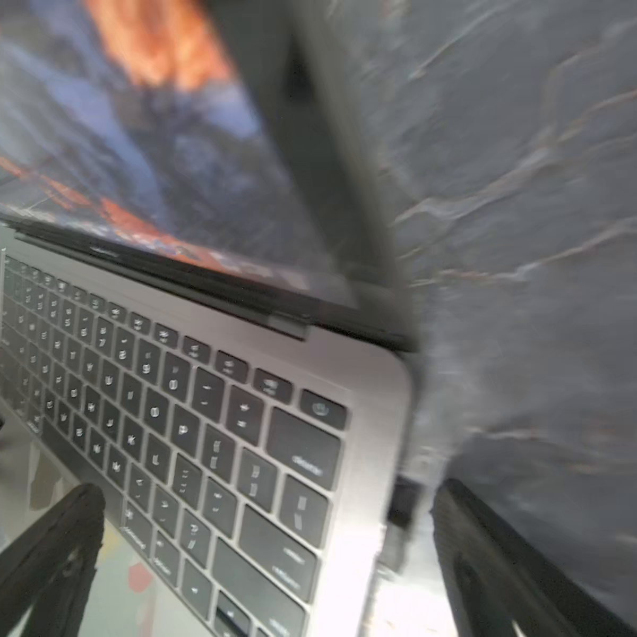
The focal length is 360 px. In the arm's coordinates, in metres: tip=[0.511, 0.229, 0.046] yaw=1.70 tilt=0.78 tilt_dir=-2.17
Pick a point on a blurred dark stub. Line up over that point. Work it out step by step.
Blurred dark stub: at (406, 501)
Spot straight below the gripper: (311, 481)
Gap right in the picture ≈ 0.028 m
Gap up in the picture ≈ 0.000 m
Picture right, in the arm's axes = (cos(yaw), sin(yaw)) = (cos(1.70), sin(1.70)) = (-0.129, 0.992)
Picture up, in the arm's axes = (-sin(yaw), cos(yaw)) = (-0.992, -0.129)
Move = gap right × picture right + gap up × picture up = 0.028 × (-0.129, 0.992) + 0.000 × (-0.992, -0.129) = (-0.004, 0.028) m
Goal = tip + move = (0.511, 0.229) + (-0.004, 0.028) = (0.507, 0.257) m
Length of the move = √((-0.004)² + 0.028²) = 0.028 m
Already lined up (within 0.02 m)? 0.028 ≥ 0.02, so no
